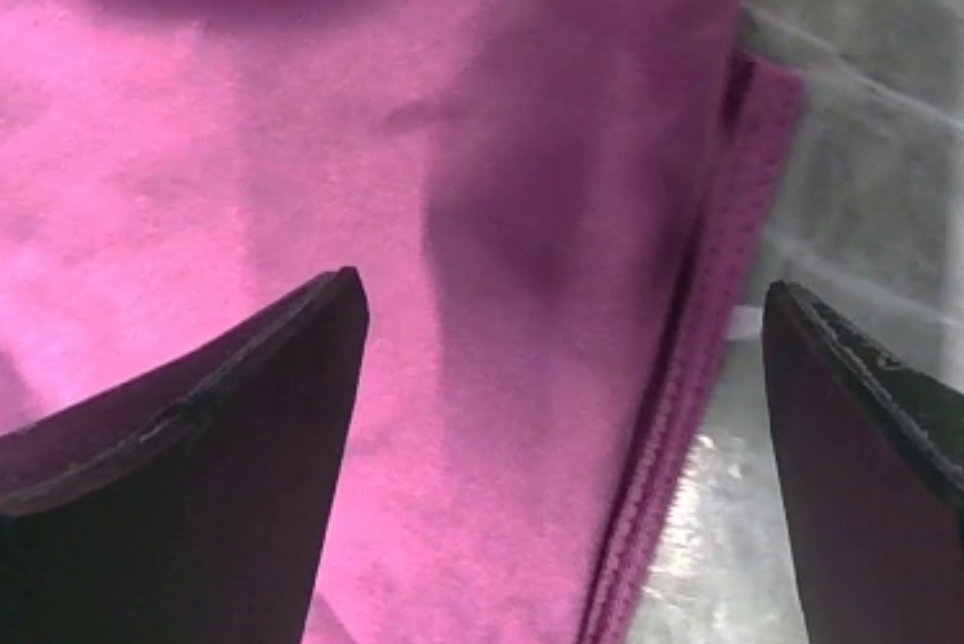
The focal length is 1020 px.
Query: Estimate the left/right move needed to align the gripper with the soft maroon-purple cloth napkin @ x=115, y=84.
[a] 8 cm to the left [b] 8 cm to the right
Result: a
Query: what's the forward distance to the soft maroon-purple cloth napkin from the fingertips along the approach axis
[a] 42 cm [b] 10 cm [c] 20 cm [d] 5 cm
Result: d
